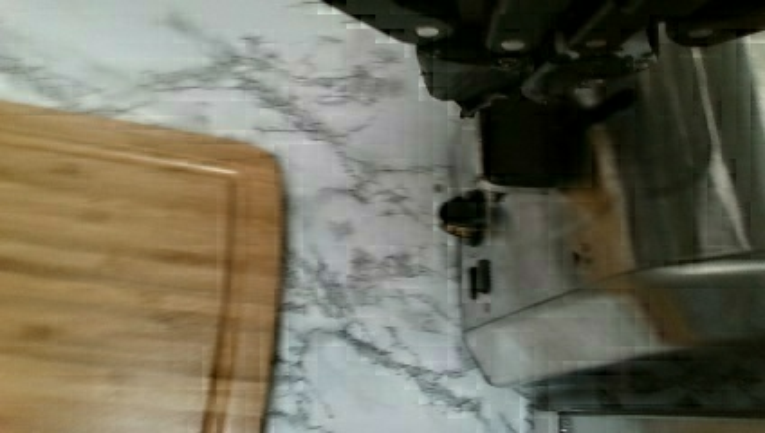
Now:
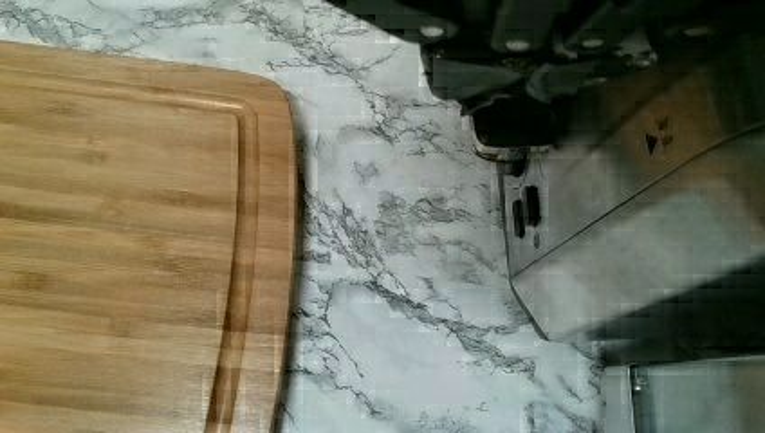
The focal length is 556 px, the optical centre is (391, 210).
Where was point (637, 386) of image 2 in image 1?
[564, 429]
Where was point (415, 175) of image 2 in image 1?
[384, 234]
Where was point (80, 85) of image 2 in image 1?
[82, 148]
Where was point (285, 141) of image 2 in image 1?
[272, 204]
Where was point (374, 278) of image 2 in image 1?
[344, 328]
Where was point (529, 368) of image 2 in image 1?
[476, 408]
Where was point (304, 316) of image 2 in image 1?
[281, 363]
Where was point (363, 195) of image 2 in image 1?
[337, 252]
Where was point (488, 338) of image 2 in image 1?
[442, 381]
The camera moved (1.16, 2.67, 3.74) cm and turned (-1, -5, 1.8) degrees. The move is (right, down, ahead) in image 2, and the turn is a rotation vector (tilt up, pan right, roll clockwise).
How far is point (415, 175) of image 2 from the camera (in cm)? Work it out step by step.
In image 1: (384, 234)
Lens distortion: small
Without the rotation = (384, 234) rotated by (1, 5, -1.8) degrees = (433, 224)
Parallax in y = 224 - 175 = 49 px
Pixels from centre = 224 - 210 = 14 px
Depth = (focal length · move down - pixels from centre · move ahead) / parallax = (556 · 2.67 - 14 · 3.74) / 49 = (1484.52 - 52.36) / 49 = 1432.16 / 49 = 29.2 cm
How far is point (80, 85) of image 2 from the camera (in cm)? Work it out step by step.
In image 1: (82, 148)
Lens distortion: small
Without the rotation = (82, 148) rotated by (1, 5, -1.8) degrees = (140, 150)
Parallax in y = 150 - 85 = 65 px
Pixels from centre = 150 - 210 = -60 px
Depth = (focal length · move down - pixels from centre · move ahead) / parallax = (556 · 2.67 - (-60) · 3.74) / 65 = (1484.52 - (-224.4)) / 65 = 1708.92 / 65 = 26.3 cm
